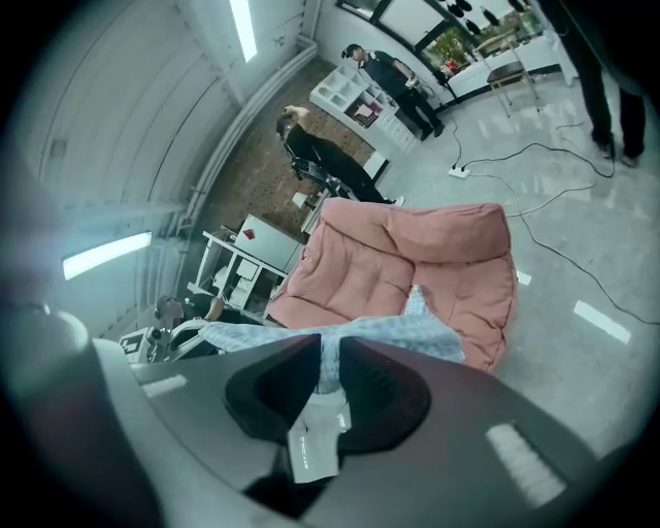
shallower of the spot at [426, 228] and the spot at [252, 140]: the spot at [426, 228]
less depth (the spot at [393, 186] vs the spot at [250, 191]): the spot at [393, 186]
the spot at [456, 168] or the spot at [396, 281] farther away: the spot at [456, 168]
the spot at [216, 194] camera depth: 2.25 meters
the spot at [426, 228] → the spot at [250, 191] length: 2.82 meters
